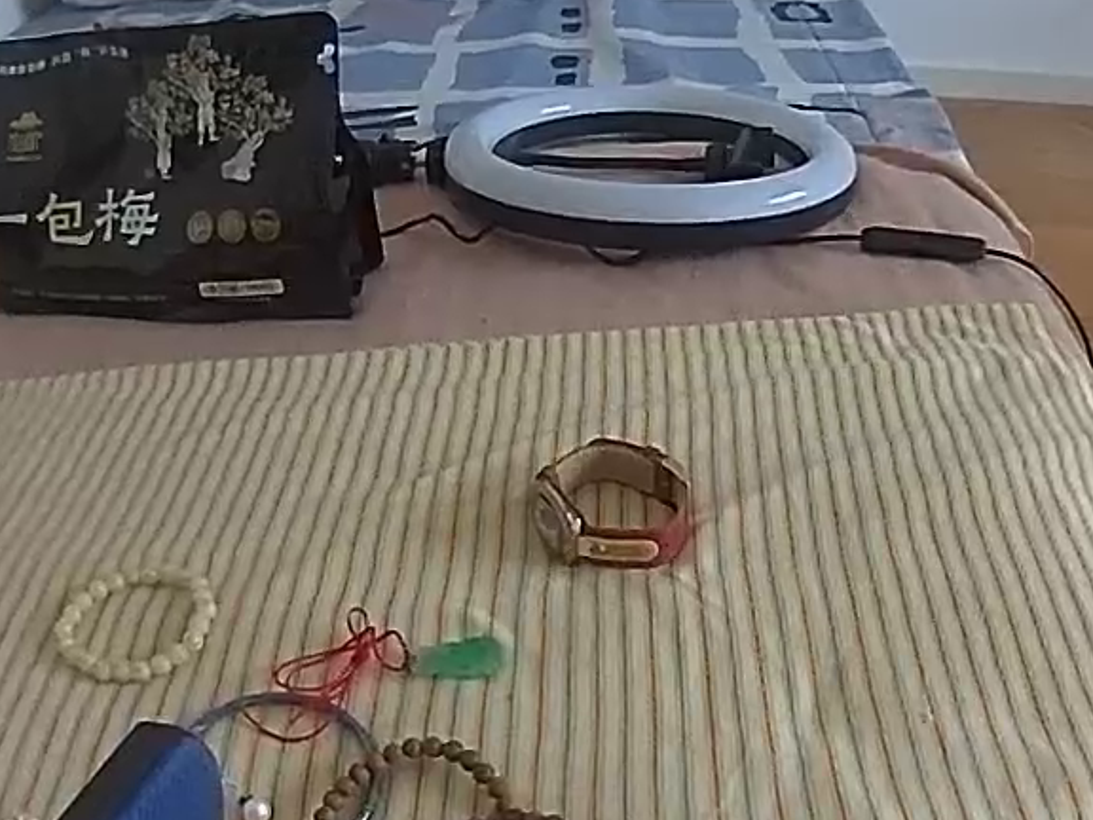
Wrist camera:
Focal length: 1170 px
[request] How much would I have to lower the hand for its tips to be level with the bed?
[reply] I'd estimate 19 cm.
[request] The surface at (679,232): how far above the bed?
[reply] Its height is 2 cm.
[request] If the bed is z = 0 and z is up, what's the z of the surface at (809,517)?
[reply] Its height is 0 cm.
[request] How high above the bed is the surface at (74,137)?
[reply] It's 9 cm up.
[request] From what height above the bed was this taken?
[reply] The camera is at 29 cm.
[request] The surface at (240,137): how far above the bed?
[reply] It's 9 cm up.
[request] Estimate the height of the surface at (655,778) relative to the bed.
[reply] It's 0 cm up.
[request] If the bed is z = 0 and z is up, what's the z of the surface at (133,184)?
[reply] It's 7 cm up.
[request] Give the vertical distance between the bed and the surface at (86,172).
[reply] Its height is 8 cm.
